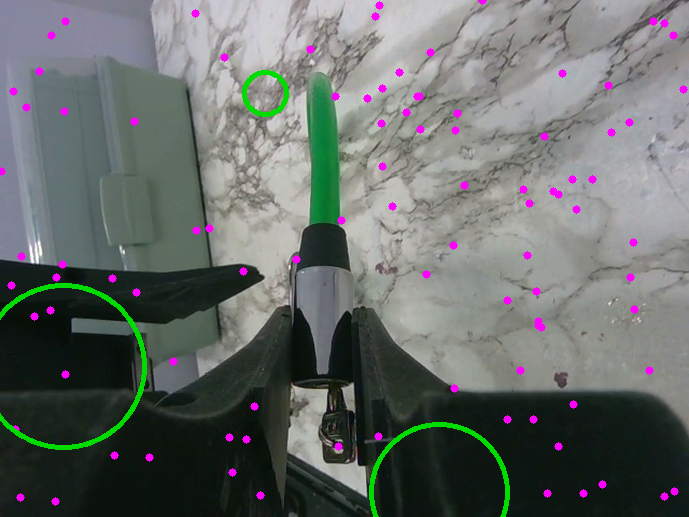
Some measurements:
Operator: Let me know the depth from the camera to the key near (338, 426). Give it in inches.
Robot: Depth: 5.3 inches.
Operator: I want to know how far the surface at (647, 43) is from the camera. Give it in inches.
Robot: The surface at (647, 43) sits about 7.1 inches away.
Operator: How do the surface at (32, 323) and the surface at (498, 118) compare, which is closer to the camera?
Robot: It looks like the surface at (32, 323) is nearer.
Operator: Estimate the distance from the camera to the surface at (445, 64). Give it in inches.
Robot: It's about 10.4 inches away.
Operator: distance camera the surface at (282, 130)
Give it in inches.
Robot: Its depth is about 16.9 inches.
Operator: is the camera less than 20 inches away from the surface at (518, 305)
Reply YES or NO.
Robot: YES
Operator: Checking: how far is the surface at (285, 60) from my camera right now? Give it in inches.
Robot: About 16.2 inches.
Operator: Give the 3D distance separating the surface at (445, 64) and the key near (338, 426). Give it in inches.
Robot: I'd say 9.0 inches.
